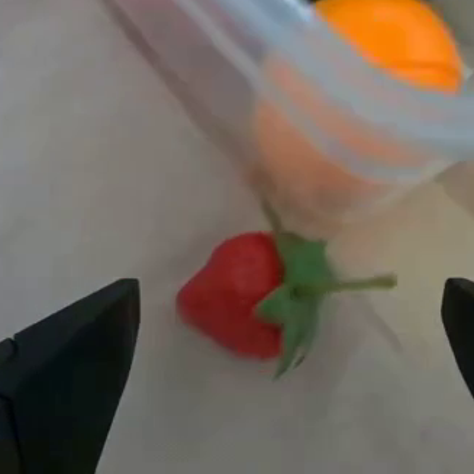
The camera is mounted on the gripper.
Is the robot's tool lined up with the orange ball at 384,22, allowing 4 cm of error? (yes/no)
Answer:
No.
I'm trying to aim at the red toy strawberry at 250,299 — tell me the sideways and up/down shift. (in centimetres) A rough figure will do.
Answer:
1 cm to the left, 1 cm down.
